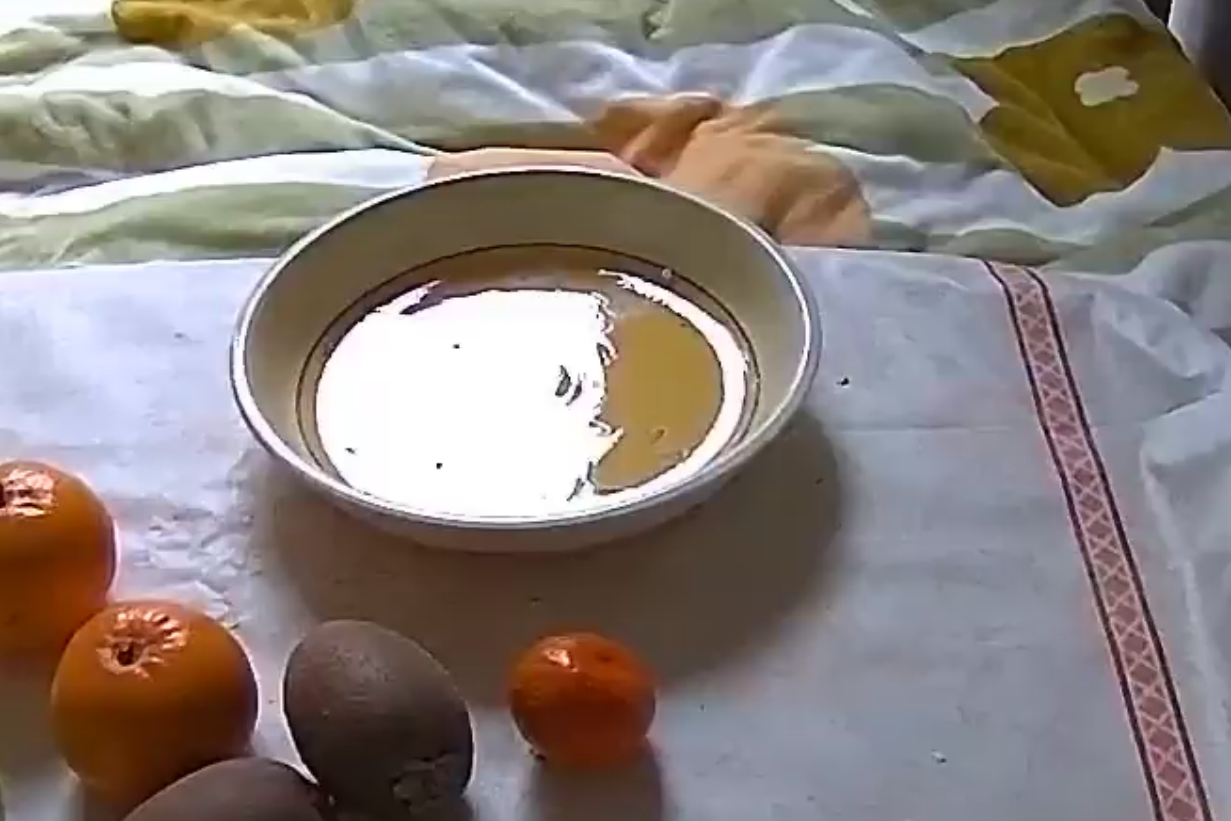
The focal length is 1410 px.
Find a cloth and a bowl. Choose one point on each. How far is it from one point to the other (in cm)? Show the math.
Cloth: at (981, 661), depth ≈ 41.4 cm
Bowl: at (729, 279), depth ≈ 51.0 cm
Offset across the image ≈ 15.2 cm
Depth offset = 51.0 - 41.4 = 9.6 cm
Total distance = √(offset across the image² + depth offset²) = √(15.2² + 9.6²) = 18.0 cm
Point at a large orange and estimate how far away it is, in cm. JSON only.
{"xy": [19, 560], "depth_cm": 38.3}
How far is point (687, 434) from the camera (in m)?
0.468
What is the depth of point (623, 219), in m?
0.530
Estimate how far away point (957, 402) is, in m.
0.492
